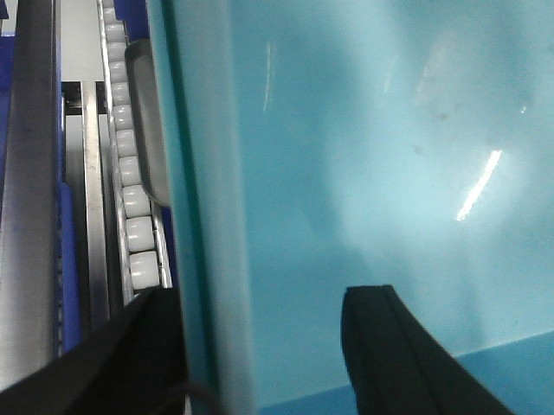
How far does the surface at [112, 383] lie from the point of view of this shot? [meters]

0.073 meters or so.

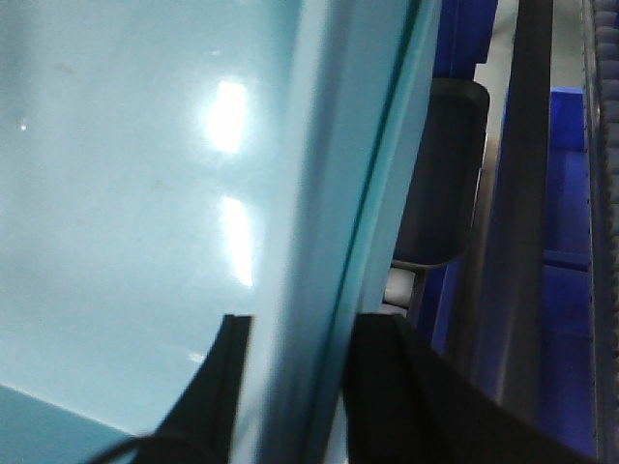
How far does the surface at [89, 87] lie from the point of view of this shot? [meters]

0.196 meters or so.

